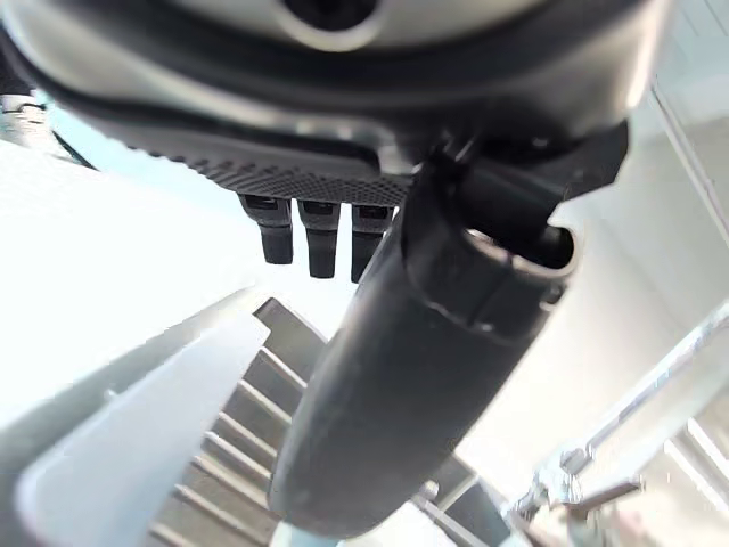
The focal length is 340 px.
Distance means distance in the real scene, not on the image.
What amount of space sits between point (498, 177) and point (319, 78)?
28 millimetres

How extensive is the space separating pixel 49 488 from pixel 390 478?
0.081m

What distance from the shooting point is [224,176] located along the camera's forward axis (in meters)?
0.072

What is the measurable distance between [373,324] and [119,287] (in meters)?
0.177

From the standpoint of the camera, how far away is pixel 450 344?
55 millimetres

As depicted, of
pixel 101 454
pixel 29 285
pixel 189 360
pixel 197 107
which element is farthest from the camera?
pixel 189 360

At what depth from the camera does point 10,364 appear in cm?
10.2

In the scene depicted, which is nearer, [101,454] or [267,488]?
[101,454]

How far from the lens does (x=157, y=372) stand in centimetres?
14.7

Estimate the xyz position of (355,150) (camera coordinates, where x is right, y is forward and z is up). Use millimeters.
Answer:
(-4, 56, 22)

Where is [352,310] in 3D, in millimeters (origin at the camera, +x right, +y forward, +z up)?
(-5, 67, -4)

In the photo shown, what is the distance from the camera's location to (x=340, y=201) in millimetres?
90

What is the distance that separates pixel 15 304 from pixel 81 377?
0.036 metres

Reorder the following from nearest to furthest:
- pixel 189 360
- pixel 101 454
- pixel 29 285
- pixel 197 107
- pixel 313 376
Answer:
1. pixel 197 107
2. pixel 313 376
3. pixel 101 454
4. pixel 29 285
5. pixel 189 360

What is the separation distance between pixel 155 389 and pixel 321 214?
9.6cm

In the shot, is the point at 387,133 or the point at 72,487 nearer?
the point at 387,133

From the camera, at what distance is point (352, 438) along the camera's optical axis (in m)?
0.069

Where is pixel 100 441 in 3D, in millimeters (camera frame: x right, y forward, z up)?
(-82, 100, -45)

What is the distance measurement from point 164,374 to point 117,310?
43 mm

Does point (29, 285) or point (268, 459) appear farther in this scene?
point (268, 459)

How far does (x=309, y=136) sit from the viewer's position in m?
0.053

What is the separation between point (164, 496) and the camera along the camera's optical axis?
0.345 ft

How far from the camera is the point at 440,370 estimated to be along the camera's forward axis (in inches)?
2.27
